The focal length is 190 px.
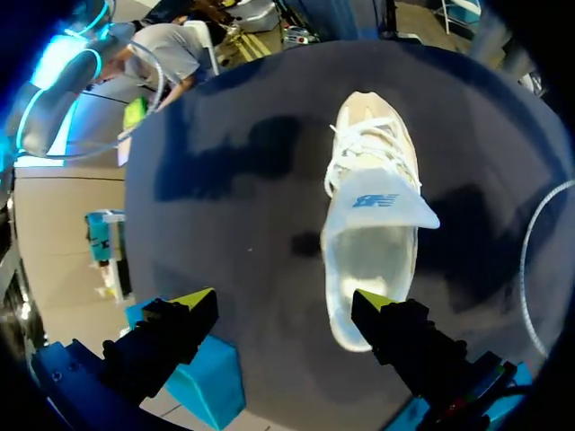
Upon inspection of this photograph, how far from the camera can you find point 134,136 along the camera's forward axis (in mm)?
571

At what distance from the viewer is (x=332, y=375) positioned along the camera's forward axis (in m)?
0.257

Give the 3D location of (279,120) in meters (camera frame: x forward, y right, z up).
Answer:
(0.281, -0.010, 0.162)

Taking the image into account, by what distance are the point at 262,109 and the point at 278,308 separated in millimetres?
347

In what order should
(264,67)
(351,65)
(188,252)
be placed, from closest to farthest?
1. (351,65)
2. (264,67)
3. (188,252)

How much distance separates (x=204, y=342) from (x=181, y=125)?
0.542m

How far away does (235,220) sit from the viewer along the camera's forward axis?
1.068 ft

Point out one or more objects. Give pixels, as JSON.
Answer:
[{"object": "shoe", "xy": [372, 215]}]

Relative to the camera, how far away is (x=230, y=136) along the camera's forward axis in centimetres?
32.5

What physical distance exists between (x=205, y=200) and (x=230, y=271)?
149 mm

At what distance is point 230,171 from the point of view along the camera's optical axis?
0.327 m

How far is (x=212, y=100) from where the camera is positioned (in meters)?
0.347

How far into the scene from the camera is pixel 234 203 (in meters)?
0.325

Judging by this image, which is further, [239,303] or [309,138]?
[239,303]

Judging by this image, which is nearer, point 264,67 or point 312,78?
point 312,78

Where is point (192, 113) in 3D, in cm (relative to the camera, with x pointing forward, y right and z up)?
(37.8, -23.2, 26.5)

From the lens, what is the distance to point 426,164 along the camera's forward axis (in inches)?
7.67

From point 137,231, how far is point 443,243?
0.828 m
